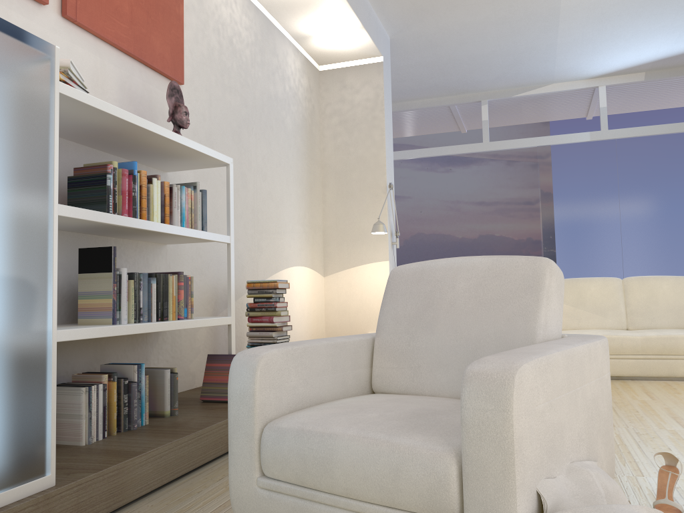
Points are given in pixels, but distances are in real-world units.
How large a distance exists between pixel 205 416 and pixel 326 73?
4.49 metres

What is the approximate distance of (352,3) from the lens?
517 cm

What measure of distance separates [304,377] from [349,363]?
0.78ft

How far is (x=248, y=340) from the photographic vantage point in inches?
162

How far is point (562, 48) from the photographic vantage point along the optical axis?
695cm

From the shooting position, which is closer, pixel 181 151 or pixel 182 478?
pixel 182 478

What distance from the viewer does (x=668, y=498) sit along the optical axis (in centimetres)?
200

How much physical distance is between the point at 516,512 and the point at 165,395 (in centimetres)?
204

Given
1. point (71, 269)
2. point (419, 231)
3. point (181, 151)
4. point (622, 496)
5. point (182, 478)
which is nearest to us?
point (622, 496)

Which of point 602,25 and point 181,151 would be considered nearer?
point 181,151

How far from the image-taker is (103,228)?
274 centimetres

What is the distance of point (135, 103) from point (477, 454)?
287 cm

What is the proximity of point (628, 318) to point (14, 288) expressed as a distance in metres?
5.09

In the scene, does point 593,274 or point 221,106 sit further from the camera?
point 593,274

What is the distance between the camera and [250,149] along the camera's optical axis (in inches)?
187

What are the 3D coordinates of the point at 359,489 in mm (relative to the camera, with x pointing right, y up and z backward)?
(43, -583, -1479)

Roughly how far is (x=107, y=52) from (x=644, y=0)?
206 inches

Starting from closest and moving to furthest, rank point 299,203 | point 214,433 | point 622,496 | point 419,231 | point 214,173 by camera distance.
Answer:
1. point 622,496
2. point 214,433
3. point 214,173
4. point 299,203
5. point 419,231

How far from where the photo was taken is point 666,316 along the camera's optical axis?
17.1 feet

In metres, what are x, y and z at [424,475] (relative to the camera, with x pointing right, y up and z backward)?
(0.19, -0.51, -1.37)

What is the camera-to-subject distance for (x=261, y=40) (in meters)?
5.03

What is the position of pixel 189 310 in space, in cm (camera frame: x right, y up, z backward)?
(-80, -28, -310)

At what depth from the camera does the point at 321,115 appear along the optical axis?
6.38 metres
